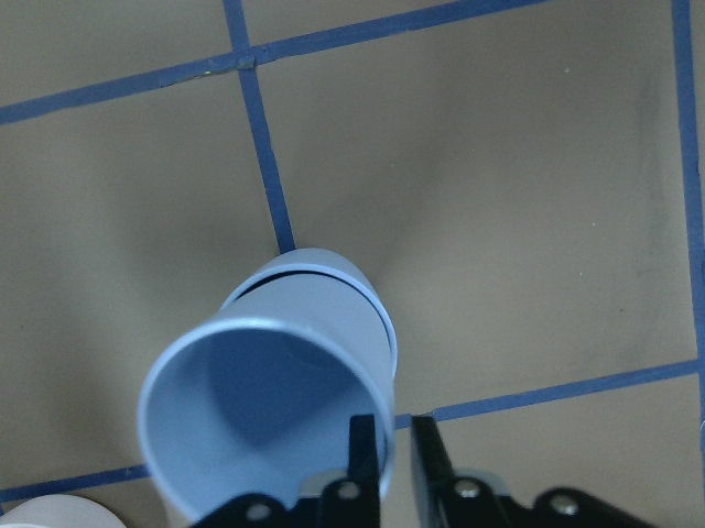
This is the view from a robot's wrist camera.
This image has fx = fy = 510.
Query: Is pixel (684, 277) nearer the camera than pixel (325, 419) is?
a) Yes b) No
Result: b) No
Query: Depth estimate for pixel (356, 207), please.
a) 634 mm b) 211 mm c) 304 mm d) 439 mm
Result: c) 304 mm
Query: How far back from the lens is pixel (308, 78)?
a) 289 mm b) 63 mm c) 135 mm
Result: a) 289 mm
Query: Quick check: how far is pixel (356, 207) from pixel (346, 81)?
a) 71 mm b) 18 mm c) 36 mm
Result: a) 71 mm
Query: Camera distance of pixel (431, 149)?
a) 64 mm b) 30 mm c) 138 mm d) 297 mm
Result: d) 297 mm
